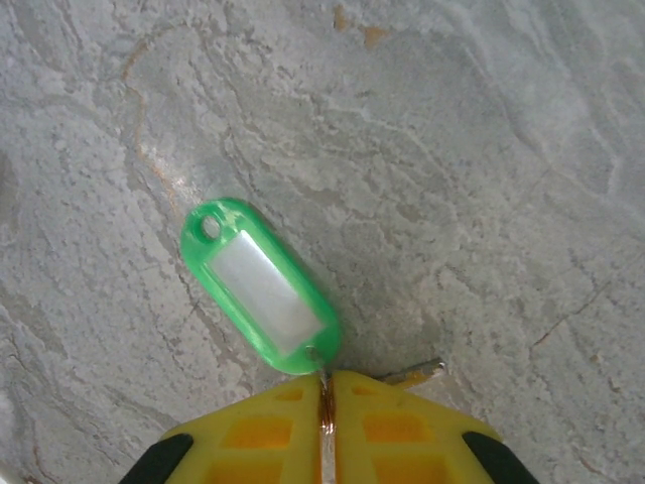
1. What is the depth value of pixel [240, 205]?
9.3 centimeters or so.
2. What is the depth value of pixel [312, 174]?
8.9 centimeters or so.
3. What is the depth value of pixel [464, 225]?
8.5 centimeters or so.
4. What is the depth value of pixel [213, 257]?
9.7 centimeters or so.
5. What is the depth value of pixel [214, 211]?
9.4 centimeters or so.
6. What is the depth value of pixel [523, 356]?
8.8 centimeters or so.
